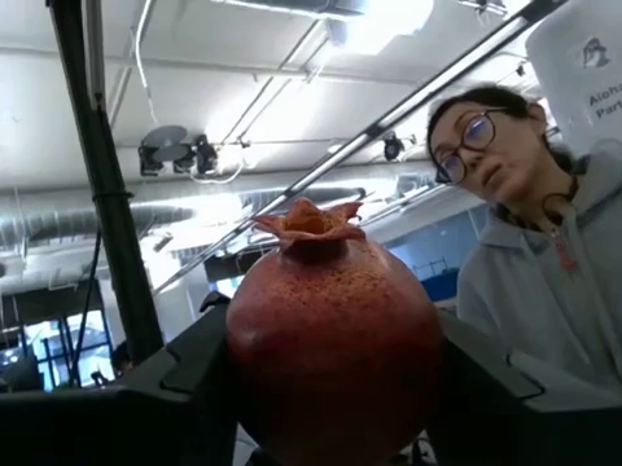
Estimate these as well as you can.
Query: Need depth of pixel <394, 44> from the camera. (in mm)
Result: It's about 3514mm away.
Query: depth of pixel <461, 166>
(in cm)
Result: I'd say 65.5cm.
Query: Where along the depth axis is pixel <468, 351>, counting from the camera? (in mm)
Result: Depth: 75mm.
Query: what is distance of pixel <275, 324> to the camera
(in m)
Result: The depth is 0.078m.
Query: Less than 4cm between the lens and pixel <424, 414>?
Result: No.
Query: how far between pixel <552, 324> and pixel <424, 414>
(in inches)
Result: roughly 23.5in
